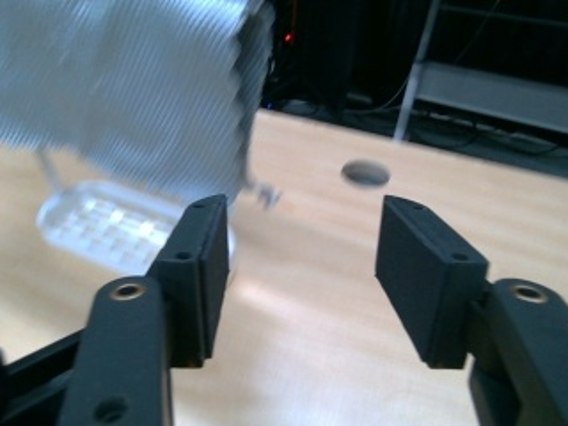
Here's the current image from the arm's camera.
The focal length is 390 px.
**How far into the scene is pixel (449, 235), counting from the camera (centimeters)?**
approximately 8 cm

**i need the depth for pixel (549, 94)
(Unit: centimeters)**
approximately 134 cm

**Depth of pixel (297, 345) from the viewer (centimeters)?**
approximately 25 cm

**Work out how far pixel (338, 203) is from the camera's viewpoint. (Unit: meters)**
approximately 0.36 m

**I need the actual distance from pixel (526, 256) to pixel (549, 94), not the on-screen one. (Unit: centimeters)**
approximately 132 cm

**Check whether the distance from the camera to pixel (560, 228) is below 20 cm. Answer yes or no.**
no

